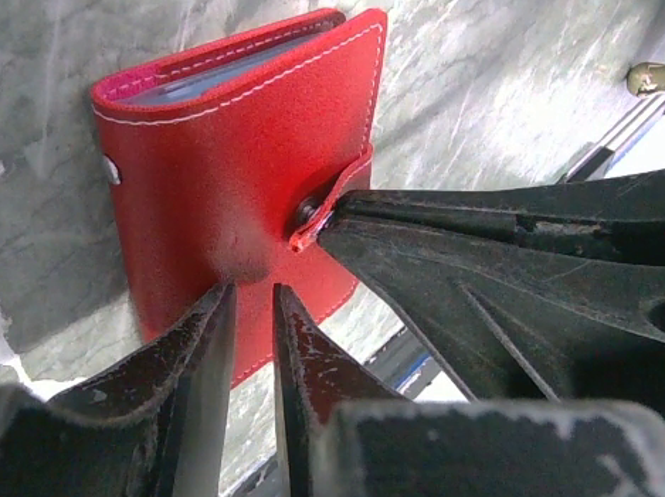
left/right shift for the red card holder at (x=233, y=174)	1.0 centimeters to the left.
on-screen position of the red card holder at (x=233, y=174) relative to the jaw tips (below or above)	Above.
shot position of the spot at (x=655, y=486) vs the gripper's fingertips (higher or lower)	Lower.
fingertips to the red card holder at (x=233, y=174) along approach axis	0.6 centimeters.
